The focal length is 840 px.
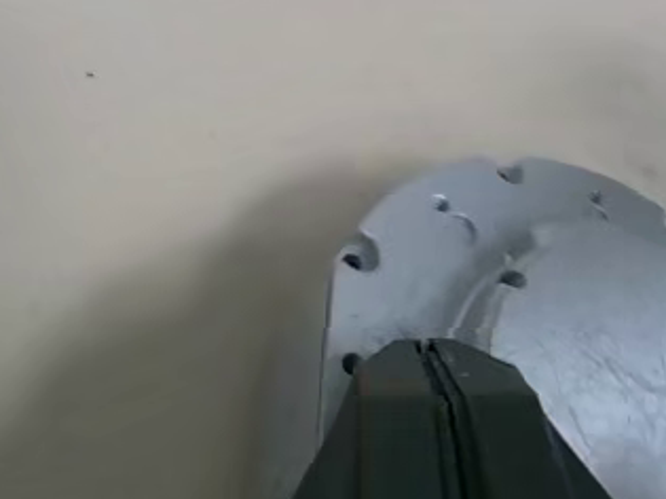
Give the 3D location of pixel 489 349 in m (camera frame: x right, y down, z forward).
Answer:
(0.020, 0.013, 0.108)

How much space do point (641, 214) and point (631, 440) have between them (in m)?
0.044

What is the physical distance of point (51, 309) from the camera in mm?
118

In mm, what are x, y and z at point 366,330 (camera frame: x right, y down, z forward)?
(4, 10, 106)

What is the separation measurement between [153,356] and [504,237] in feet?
0.178

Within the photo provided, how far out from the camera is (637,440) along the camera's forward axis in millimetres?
110

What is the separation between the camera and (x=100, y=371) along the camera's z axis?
0.382 ft

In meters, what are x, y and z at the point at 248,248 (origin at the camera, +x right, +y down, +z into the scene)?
(-0.014, 0.000, 0.137)

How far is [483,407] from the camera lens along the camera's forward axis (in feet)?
0.236

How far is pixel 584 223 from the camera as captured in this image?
5.02 inches

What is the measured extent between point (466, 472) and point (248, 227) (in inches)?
3.13

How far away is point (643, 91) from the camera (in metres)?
0.213

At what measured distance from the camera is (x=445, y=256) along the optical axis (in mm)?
116

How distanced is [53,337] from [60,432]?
1.4 centimetres

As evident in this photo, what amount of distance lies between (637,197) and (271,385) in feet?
0.229

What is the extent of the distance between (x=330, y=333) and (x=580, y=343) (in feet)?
0.118

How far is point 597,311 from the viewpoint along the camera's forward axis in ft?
0.386

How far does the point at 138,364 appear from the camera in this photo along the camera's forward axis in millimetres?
119
